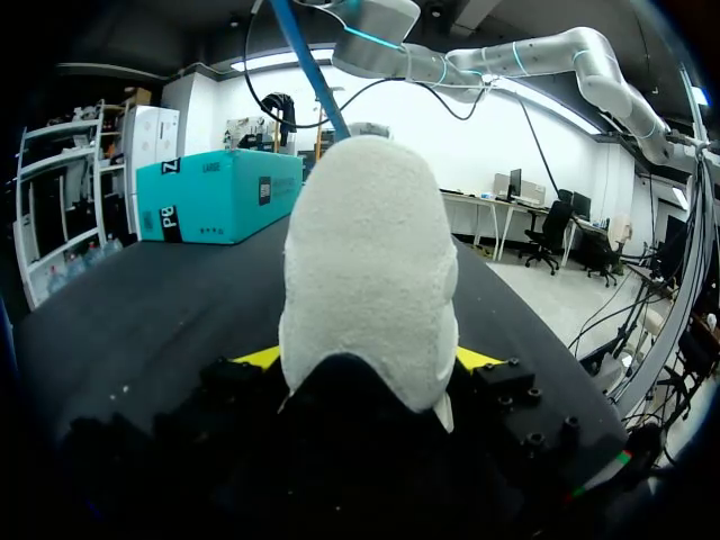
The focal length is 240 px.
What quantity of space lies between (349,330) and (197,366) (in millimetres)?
134

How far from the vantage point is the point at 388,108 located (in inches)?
101.08

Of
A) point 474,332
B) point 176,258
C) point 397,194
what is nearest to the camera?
point 397,194

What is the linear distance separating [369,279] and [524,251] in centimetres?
366.4

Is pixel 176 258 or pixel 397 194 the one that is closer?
pixel 397 194

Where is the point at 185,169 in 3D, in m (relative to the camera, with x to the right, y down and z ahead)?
(-0.307, -0.162, 0.291)

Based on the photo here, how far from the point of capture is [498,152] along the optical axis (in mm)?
2694

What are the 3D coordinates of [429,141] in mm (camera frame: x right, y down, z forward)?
(831, -1607, 2718)

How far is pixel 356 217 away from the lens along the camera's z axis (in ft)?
0.204

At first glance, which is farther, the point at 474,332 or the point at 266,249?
the point at 266,249

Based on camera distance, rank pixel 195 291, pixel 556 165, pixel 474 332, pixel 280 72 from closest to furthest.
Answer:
1. pixel 474 332
2. pixel 195 291
3. pixel 280 72
4. pixel 556 165

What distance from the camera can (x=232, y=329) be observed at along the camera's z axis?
6.46 inches

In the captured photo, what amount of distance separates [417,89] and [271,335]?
3.365 meters

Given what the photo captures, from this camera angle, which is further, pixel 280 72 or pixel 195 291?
pixel 280 72

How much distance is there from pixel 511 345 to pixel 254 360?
189 mm

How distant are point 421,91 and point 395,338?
339.3 centimetres

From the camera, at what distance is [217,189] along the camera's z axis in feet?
1.016

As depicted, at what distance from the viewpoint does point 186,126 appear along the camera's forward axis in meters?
2.141

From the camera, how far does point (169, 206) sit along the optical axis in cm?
31.5

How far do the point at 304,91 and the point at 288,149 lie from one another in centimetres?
97.2

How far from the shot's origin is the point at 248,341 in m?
0.154

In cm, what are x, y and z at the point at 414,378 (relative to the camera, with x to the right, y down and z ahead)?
(1.4, 3.3, 6.2)

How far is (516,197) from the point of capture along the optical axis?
8.376 feet
